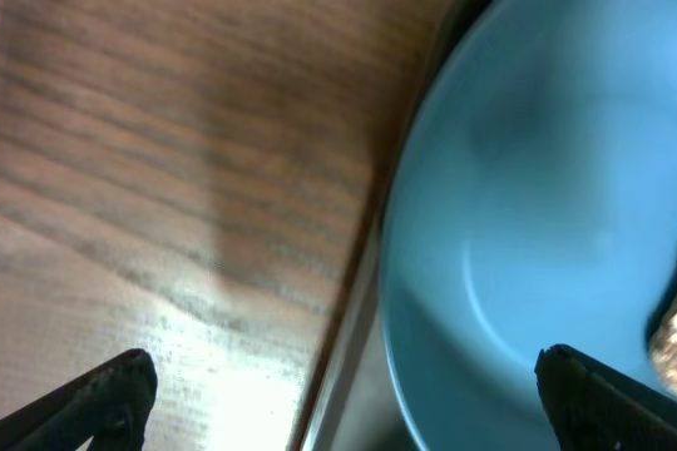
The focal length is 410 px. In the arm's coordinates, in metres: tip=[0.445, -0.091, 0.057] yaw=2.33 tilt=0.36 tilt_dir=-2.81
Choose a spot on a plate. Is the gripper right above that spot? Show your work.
Plate: at (568, 194)
Spot straight below the gripper: (320, 293)
Offset right in the picture ~ 0.094 m
Offset up in the picture ~ 0.039 m
Picture right, in the arm's axes = (cos(yaw), sin(yaw)) = (cos(2.33), sin(2.33)) = (-0.688, 0.725)
Picture up, in the arm's axes = (-sin(yaw), cos(yaw)) = (-0.725, -0.688)
Move = offset right * picture right + offset up * picture up = 0.094 * (-0.688, 0.725) + 0.039 * (-0.725, -0.688) = (-0.093, 0.041) m
New position = tip + move = (0.445, -0.091) + (-0.093, 0.041) = (0.352, -0.050) m
Length of the move = sqrt((-0.093)**2 + 0.041**2) = 0.102 m
Lined up (within 0.02 m)? 0.102 >= 0.02, so no
